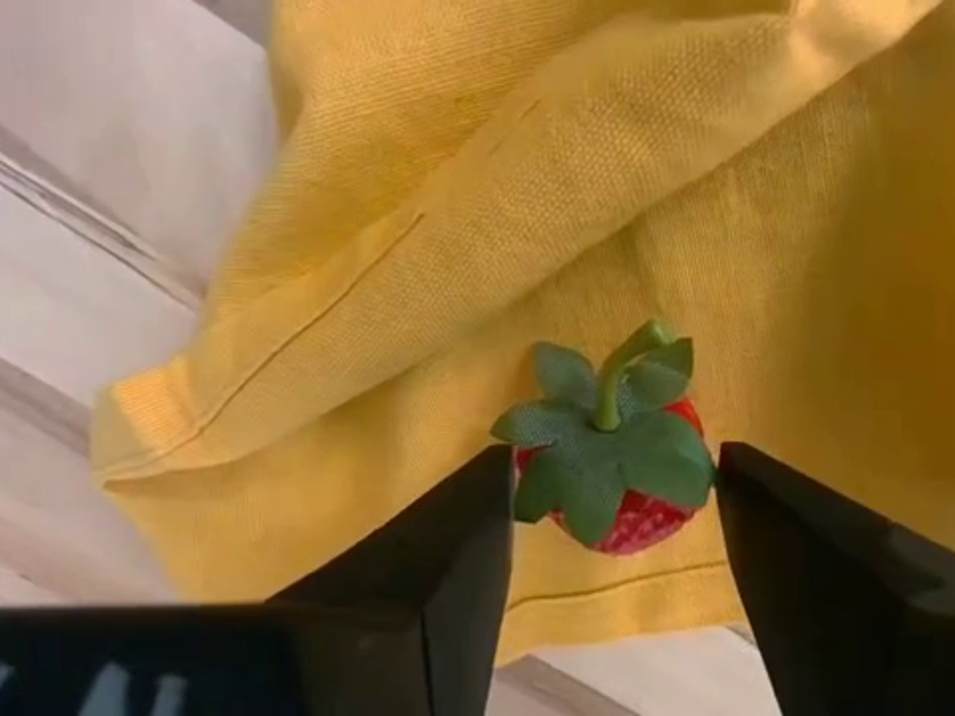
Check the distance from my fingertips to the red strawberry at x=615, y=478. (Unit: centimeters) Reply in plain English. Distance from the fingertips to the red strawberry at x=615, y=478: 0.2 cm.
